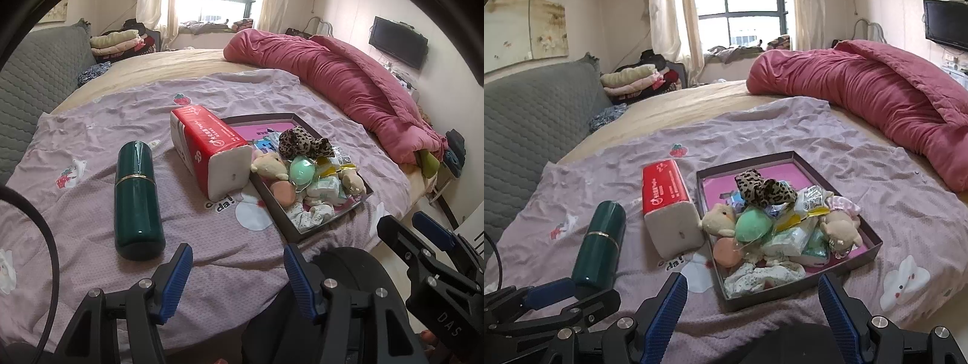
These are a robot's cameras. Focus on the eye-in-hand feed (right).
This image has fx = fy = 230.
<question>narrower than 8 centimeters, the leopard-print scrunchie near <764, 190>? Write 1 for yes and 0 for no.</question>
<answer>1</answer>
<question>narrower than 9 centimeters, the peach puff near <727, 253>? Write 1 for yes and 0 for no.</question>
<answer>1</answer>
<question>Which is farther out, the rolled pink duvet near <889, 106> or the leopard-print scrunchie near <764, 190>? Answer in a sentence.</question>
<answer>Of the two, the rolled pink duvet near <889, 106> and the leopard-print scrunchie near <764, 190>, the farther is the rolled pink duvet.</answer>
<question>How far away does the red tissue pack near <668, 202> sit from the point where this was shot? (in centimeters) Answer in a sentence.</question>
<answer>Looking through the camera, the red tissue pack near <668, 202> is about 29.9 centimeters away.</answer>
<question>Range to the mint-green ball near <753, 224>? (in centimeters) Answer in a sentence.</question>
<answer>The distance between the lens and the mint-green ball near <753, 224> is 28.7 centimeters.</answer>
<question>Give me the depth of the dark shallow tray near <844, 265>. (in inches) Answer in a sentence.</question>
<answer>The dark shallow tray near <844, 265> has a depth from the camera of 10.8 inches.</answer>
